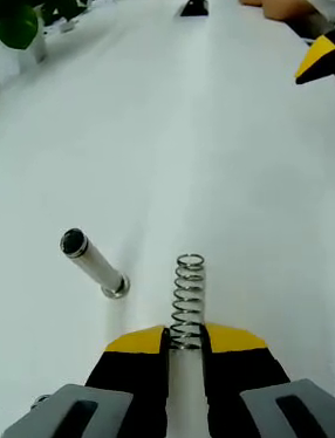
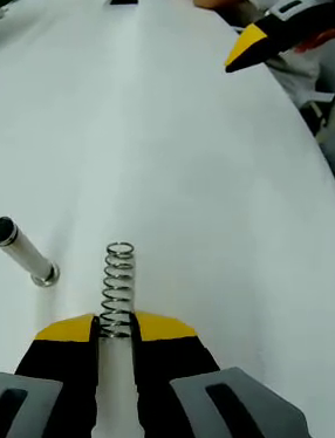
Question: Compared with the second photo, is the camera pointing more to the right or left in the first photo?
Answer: left

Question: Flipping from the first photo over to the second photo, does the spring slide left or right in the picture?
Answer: left

